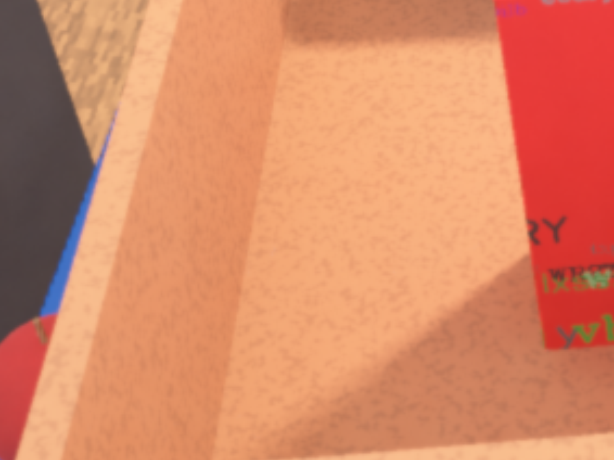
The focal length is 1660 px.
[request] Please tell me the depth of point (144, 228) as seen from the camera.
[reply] The camera is separated from point (144, 228) by 0.547 meters.
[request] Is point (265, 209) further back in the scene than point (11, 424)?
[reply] Yes.
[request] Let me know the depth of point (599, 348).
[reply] Point (599, 348) appears at a camera distance of 0.607 meters.
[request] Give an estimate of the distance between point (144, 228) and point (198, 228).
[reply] Point (198, 228) lies at a distance from point (144, 228) of about 0.069 meters.
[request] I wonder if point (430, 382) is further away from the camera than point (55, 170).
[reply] No.
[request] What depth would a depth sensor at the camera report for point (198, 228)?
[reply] The range from the camera to point (198, 228) is 0.614 meters.
